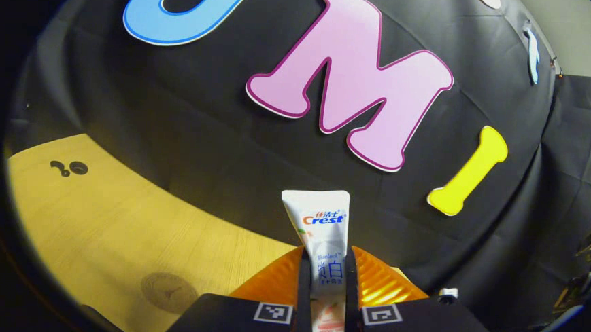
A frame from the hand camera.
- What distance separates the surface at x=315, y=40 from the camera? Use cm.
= 32.2
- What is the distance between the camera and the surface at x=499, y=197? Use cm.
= 49.8
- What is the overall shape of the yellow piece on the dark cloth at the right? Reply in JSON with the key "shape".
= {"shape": "letter I"}
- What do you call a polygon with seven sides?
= A heptagon
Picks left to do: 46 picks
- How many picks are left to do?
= 46 picks
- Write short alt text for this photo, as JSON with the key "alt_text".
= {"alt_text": "A gripper holding a white tube in front of dark cloth decorated with colourful shapes"}
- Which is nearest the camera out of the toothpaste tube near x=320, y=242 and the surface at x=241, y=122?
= toothpaste tube near x=320, y=242
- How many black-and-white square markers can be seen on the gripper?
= There are two square markers on the gripper.
